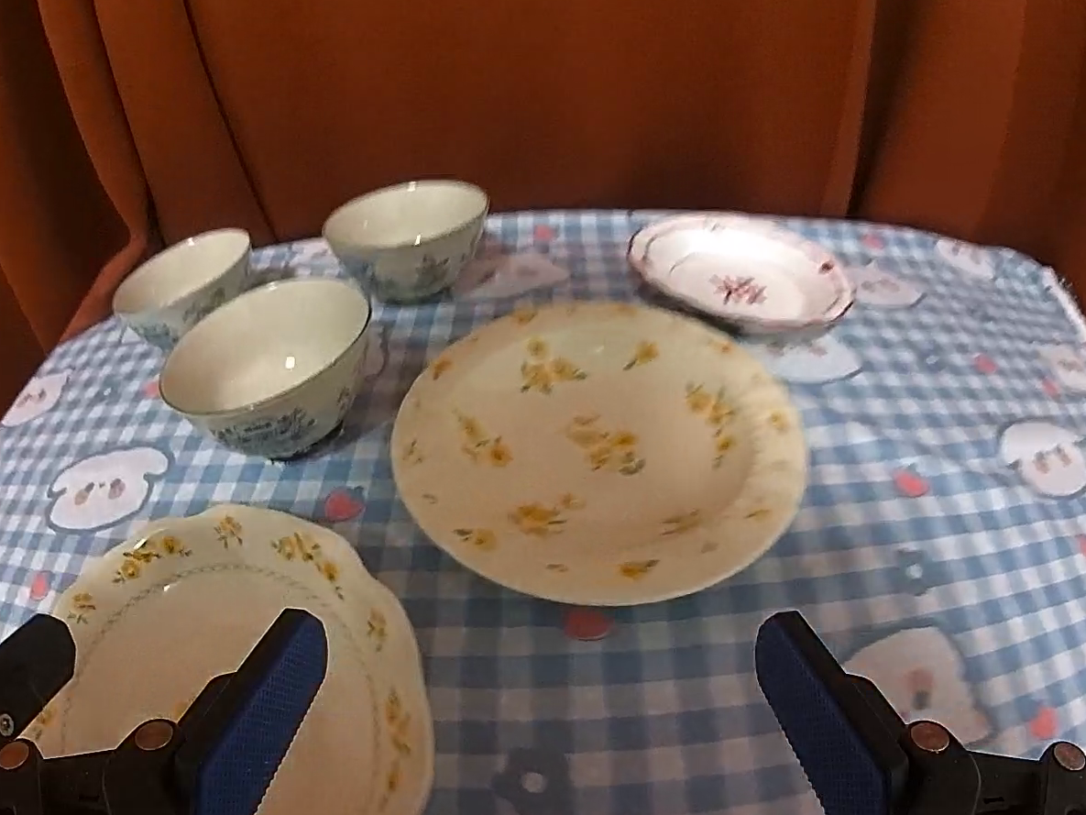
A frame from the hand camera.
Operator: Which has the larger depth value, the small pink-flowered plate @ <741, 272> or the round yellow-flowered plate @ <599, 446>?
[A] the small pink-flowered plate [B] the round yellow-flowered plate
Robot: [A]
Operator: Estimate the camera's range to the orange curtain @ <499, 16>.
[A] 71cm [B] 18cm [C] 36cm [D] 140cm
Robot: [C]
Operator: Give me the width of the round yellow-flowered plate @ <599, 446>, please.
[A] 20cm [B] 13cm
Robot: [A]
